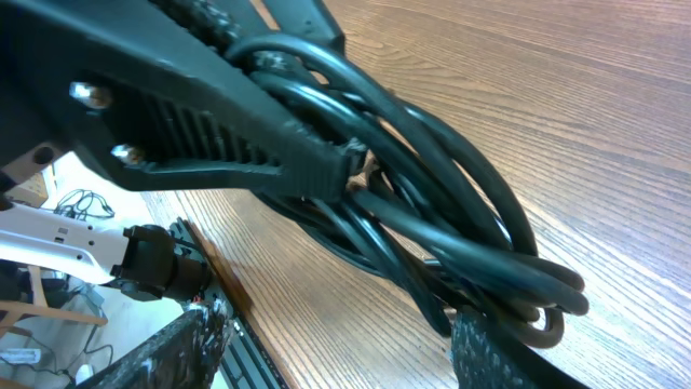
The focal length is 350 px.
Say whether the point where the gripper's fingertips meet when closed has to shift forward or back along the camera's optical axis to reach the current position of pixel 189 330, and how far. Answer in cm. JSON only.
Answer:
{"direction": "back", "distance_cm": 1.9}

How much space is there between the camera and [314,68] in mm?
77

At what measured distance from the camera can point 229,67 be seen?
72 mm

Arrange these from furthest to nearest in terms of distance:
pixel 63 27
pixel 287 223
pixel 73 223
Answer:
pixel 287 223
pixel 73 223
pixel 63 27

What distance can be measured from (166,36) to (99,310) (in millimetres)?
2377

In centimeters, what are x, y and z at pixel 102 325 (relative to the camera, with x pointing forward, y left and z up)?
(186.2, 128.9, -71.3)

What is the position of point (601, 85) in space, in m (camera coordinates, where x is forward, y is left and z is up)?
(0.440, -0.329, 0.135)

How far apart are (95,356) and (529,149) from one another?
220.5cm

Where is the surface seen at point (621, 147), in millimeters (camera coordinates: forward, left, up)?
(399, -321, 52)

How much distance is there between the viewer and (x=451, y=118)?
0.51 metres

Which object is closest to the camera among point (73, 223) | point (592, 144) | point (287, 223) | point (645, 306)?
point (645, 306)

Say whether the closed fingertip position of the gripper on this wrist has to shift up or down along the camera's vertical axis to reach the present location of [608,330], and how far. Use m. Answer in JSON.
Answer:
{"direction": "down", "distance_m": 0.096}

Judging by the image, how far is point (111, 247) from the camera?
40.8 centimetres

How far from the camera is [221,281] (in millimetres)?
548

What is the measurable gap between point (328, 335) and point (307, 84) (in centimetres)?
42.2

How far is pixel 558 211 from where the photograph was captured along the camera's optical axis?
39.7 cm

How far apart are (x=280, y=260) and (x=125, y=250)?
0.20 m

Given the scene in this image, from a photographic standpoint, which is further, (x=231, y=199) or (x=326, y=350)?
(x=231, y=199)

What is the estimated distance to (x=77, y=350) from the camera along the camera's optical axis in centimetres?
185.7

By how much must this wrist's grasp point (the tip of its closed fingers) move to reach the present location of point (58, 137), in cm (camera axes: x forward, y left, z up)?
(0.9, 8.4, 5.1)

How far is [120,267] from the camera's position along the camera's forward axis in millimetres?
413

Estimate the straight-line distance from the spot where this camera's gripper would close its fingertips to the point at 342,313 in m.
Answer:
0.37

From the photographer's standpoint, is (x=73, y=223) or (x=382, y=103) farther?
(x=73, y=223)

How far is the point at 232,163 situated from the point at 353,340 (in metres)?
0.39

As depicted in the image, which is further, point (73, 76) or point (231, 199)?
point (231, 199)

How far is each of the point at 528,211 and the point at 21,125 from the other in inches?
17.40

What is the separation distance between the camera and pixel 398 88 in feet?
1.92
